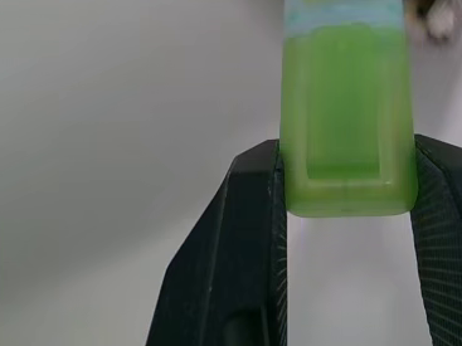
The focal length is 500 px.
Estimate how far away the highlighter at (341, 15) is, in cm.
10.6
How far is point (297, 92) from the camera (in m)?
0.097
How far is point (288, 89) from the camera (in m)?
0.098
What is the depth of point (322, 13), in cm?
10.3
